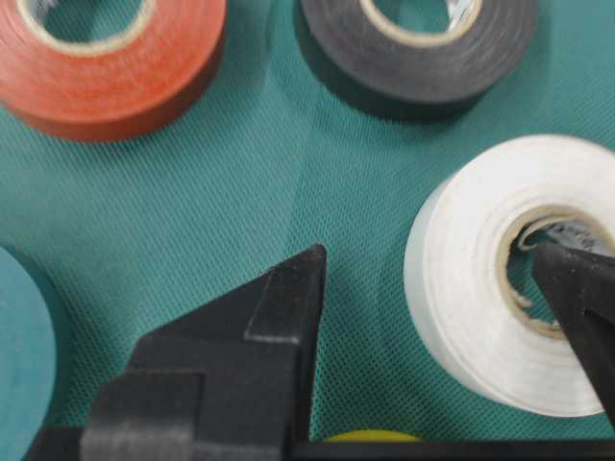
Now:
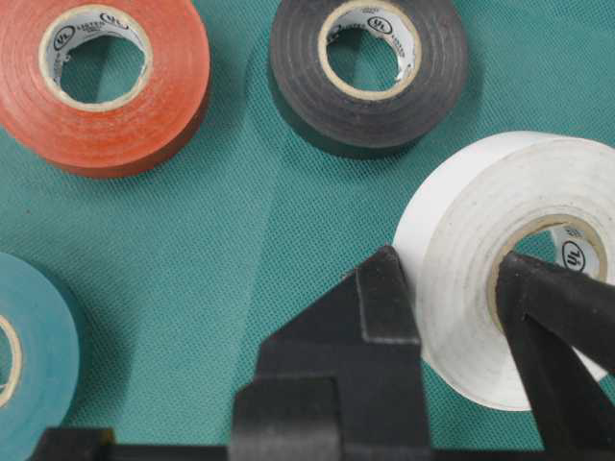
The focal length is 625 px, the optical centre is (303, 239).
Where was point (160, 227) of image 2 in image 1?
[163, 202]
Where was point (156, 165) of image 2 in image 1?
[158, 127]
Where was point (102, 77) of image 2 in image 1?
[94, 22]
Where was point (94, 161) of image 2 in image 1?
[81, 114]
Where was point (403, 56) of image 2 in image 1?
[456, 2]
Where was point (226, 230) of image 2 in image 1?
[244, 206]
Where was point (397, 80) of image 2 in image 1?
[450, 28]
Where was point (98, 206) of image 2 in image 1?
[86, 175]
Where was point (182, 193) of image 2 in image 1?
[189, 161]
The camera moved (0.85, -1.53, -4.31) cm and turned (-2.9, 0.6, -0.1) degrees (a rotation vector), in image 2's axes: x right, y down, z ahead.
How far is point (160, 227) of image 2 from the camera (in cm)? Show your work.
Same point in image 1: (163, 202)
Lens distortion: small
With the camera's turn undone = (163, 202) rotated by (2.9, -0.6, 0.1) degrees = (156, 170)
Shift in y = 170 - 227 = -57 px
Pixels from centre = 170 - 239 = -69 px
Depth = (focal length * move down - pixels from centre * move ahead) / shift = (625 * (-1.53) - (-69) * (-4.31)) / (-57) = (-956.25 - 297.39) / (-57) = -1253.64 / (-57) = 22.0 cm
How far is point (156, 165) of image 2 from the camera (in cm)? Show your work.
Same point in image 1: (158, 127)
Lens distortion: small
With the camera's turn undone = (158, 127) rotated by (2.9, -0.6, 0.1) degrees = (150, 93)
Shift in y = 93 - 165 = -72 px
Pixels from centre = 93 - 239 = -146 px
Depth = (focal length * move down - pixels from centre * move ahead) / shift = (625 * (-1.53) - (-146) * (-4.31)) / (-72) = (-956.25 - 629.26) / (-72) = -1585.51 / (-72) = 22.0 cm
